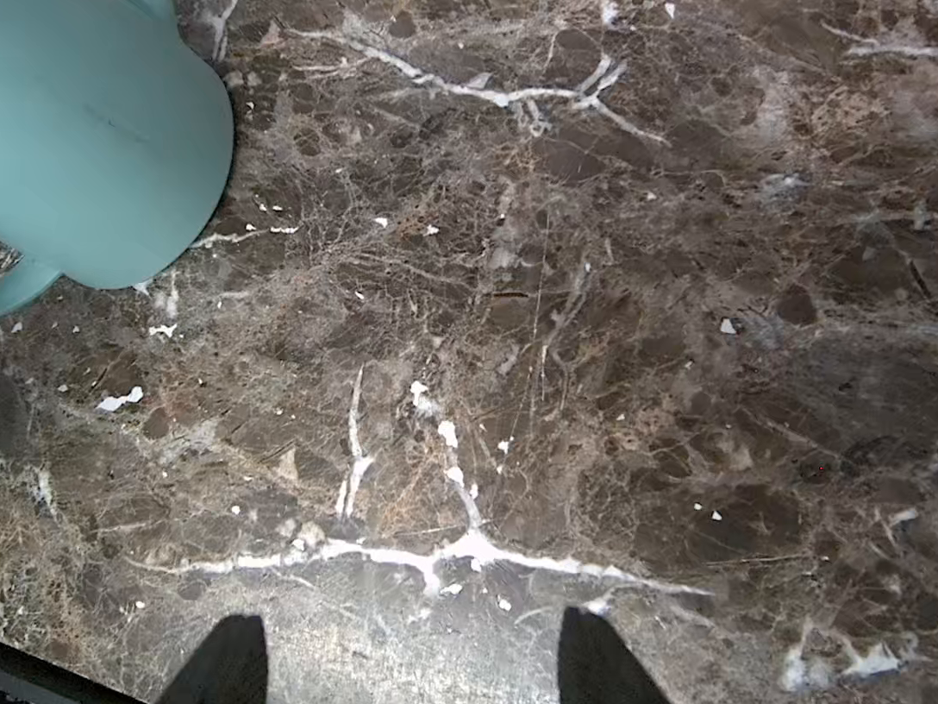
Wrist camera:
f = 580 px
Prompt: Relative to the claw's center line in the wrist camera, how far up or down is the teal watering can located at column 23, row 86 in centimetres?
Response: 5.6 up

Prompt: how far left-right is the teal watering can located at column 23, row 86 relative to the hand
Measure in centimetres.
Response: 16.0 left

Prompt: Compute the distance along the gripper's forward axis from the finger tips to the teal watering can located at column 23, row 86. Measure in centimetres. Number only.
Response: 19.0

